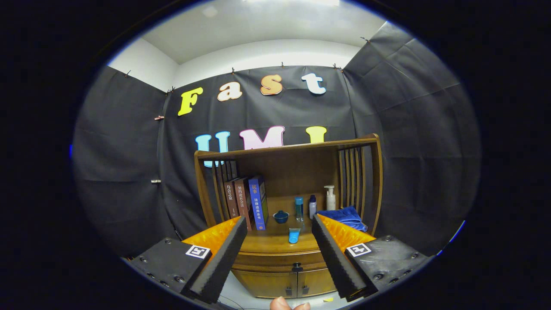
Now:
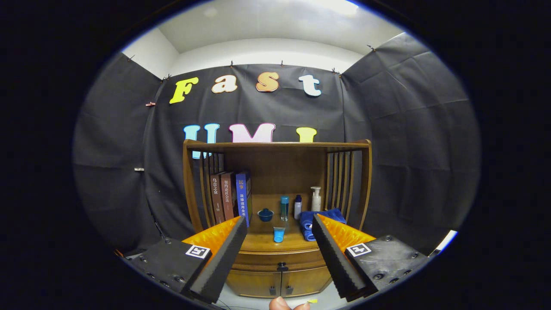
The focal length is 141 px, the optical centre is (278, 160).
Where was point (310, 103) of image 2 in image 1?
[316, 102]
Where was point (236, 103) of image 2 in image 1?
[243, 109]
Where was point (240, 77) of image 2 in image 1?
[243, 83]
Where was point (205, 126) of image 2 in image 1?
[216, 135]
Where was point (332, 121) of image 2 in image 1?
[341, 117]
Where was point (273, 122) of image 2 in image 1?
[282, 124]
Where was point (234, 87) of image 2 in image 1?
[239, 93]
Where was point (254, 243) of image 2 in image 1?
[269, 244]
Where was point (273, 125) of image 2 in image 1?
[282, 128]
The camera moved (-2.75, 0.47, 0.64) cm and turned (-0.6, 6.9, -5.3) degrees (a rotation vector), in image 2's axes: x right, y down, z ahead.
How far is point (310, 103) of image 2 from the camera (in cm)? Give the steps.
Same point in image 1: (316, 102)
Lens distortion: too large to triangulate
Depth by eye: about 109.6 cm
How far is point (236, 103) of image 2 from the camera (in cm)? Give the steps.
Same point in image 1: (243, 109)
Lens distortion: too large to triangulate
Depth by eye: about 102.8 cm
